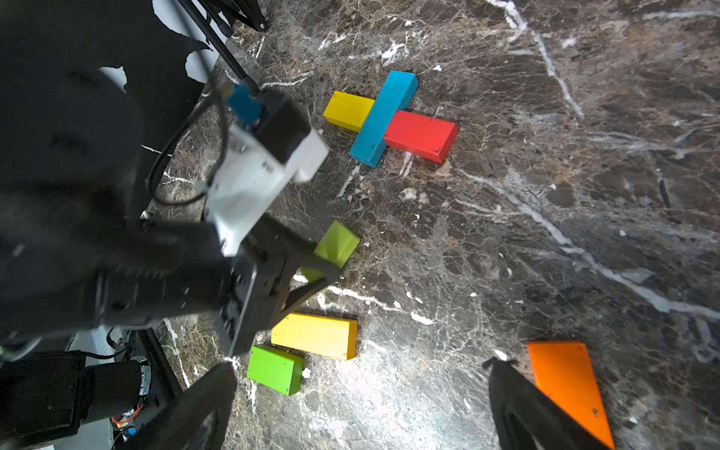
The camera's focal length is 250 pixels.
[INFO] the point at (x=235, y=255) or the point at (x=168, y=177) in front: the point at (x=235, y=255)
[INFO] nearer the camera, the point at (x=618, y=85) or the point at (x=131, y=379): the point at (x=618, y=85)
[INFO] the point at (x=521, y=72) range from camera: 20.9 cm
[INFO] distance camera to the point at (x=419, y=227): 22.2 cm
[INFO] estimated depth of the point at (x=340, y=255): 23.5 cm
